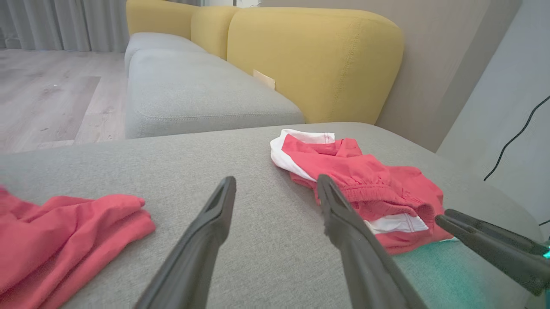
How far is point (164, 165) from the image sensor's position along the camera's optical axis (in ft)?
0.96

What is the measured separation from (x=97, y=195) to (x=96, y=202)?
0.03m

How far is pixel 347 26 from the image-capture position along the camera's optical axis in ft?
2.13

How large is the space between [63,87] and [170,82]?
1453 mm

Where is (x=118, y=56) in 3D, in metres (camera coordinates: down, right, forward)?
(-1.348, -1.973, 2.555)

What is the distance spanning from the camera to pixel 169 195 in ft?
0.79

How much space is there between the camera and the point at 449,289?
219 millimetres

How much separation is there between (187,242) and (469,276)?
1.082 ft

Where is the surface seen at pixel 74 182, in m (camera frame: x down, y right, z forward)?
(0.022, -0.237, 0.239)

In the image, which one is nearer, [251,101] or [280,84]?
[251,101]

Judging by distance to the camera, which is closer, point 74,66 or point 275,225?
point 275,225

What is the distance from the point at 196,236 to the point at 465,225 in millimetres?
218

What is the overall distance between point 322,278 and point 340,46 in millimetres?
696

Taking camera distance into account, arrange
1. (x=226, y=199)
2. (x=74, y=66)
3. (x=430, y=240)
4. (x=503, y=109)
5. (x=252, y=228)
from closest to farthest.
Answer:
1. (x=226, y=199)
2. (x=252, y=228)
3. (x=430, y=240)
4. (x=503, y=109)
5. (x=74, y=66)

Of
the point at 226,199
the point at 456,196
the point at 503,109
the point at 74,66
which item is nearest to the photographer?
the point at 226,199

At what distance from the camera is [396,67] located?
0.76m

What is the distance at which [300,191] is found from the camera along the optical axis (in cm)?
28.7

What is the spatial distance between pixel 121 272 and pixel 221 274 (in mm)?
80

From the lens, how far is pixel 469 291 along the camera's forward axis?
0.22 meters

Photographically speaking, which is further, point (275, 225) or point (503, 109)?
point (503, 109)

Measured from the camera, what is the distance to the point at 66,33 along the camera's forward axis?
242.7cm

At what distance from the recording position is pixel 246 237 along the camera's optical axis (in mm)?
214

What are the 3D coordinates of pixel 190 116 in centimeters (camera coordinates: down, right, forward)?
(-13.1, -23.3, 57.2)
